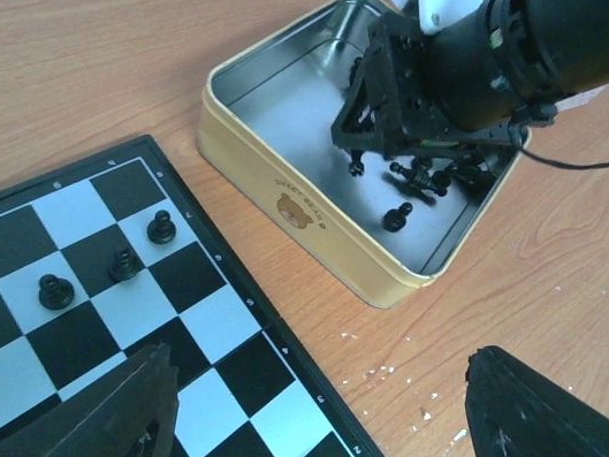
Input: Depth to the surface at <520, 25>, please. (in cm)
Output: 18.3 cm
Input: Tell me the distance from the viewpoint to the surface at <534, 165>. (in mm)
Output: 404 mm
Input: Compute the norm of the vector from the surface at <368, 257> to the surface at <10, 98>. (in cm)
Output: 24.5 cm
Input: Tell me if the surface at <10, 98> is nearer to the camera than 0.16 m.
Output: no
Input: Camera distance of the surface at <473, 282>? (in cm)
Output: 32.7 cm
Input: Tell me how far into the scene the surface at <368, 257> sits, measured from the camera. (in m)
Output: 0.259 m
